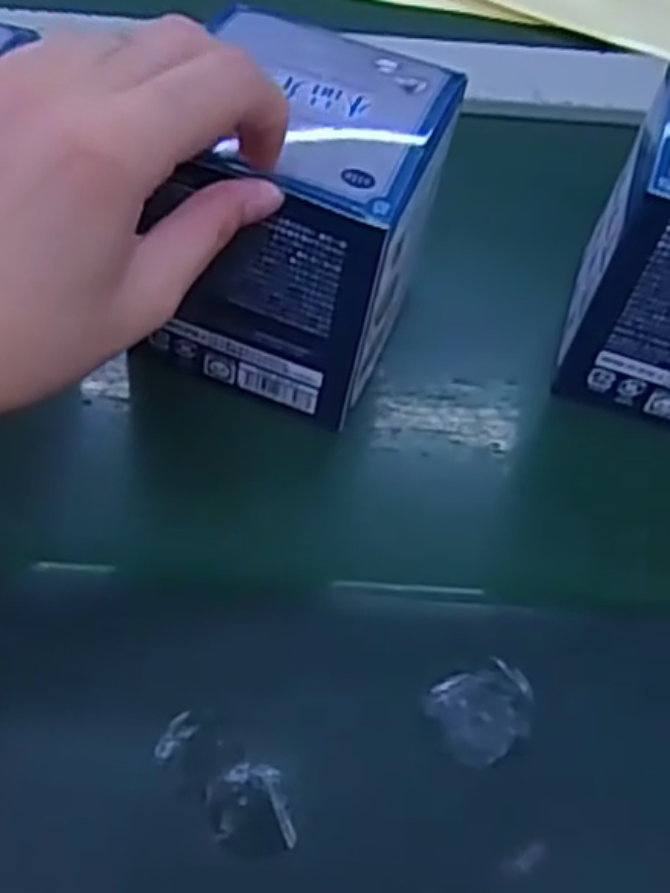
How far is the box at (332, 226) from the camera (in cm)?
31.7
